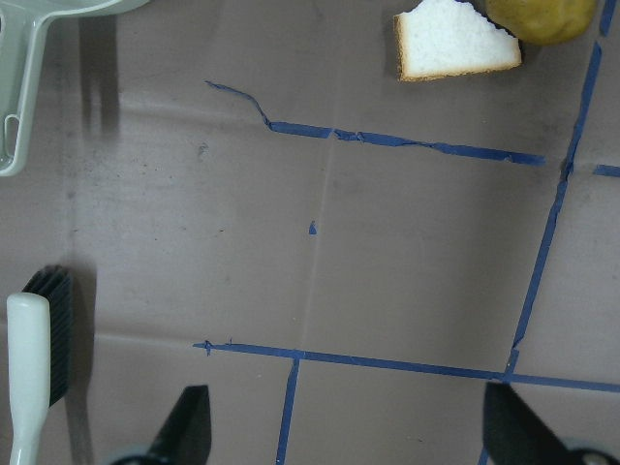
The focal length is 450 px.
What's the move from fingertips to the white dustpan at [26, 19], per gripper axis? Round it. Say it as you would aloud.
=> left: twenty-four centimetres / up: twenty centimetres / forward: twenty-two centimetres
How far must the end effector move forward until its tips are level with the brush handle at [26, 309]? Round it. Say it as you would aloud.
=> twenty-five centimetres
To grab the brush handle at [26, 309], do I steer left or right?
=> left
